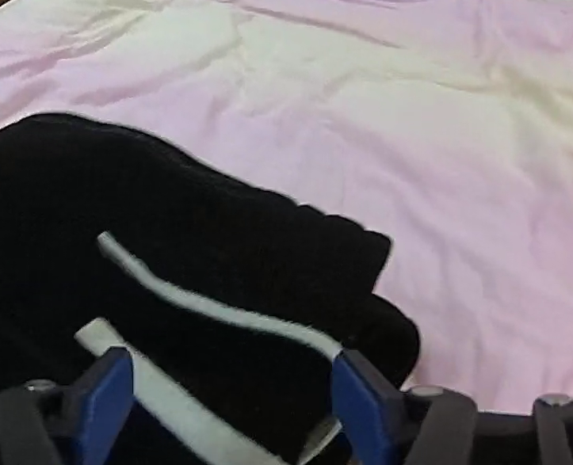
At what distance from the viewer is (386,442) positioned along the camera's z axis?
9.0cm

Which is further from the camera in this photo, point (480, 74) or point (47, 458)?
point (480, 74)

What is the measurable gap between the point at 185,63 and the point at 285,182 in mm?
197

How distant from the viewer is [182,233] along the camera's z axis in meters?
0.259

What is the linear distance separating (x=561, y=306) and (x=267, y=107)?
10.72 inches

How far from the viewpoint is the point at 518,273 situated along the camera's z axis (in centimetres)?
33.7

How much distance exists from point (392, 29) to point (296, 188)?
307 mm

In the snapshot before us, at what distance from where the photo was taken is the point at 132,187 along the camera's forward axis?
0.279 m

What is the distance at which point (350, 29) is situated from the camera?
60.5 centimetres

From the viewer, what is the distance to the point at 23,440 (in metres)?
0.075

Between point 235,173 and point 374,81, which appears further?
point 374,81

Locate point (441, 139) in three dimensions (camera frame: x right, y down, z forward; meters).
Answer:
(0.120, -0.071, 0.446)

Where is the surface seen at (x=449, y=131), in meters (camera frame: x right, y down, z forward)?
(0.130, -0.079, 0.455)

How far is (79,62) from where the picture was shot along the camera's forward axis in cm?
50.8

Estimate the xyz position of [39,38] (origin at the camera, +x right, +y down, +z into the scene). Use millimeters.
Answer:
(-242, -193, 530)

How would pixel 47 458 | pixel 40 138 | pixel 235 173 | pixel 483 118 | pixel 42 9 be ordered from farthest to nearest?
pixel 42 9 > pixel 483 118 > pixel 235 173 > pixel 40 138 > pixel 47 458

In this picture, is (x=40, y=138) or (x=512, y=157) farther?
(x=512, y=157)

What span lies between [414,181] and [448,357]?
0.490 ft

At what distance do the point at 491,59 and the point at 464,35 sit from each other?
0.058 meters

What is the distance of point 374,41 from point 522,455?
554mm

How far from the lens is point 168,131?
1.415 ft

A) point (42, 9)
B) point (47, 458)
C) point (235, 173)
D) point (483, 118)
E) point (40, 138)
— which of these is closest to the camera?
point (47, 458)

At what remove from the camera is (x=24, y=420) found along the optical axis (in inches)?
3.18
